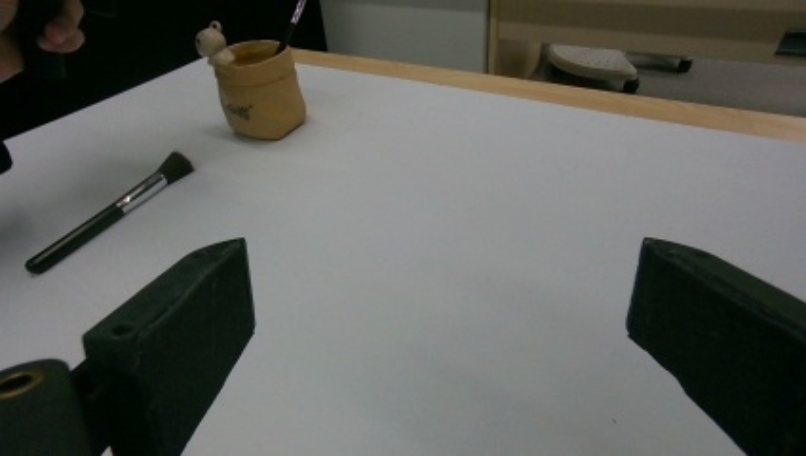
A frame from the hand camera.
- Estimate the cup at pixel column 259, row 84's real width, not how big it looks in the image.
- Probably around 75 millimetres.
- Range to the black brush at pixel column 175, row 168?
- Looks like 373 millimetres.
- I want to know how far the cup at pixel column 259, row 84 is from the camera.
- I'd estimate 378 millimetres.
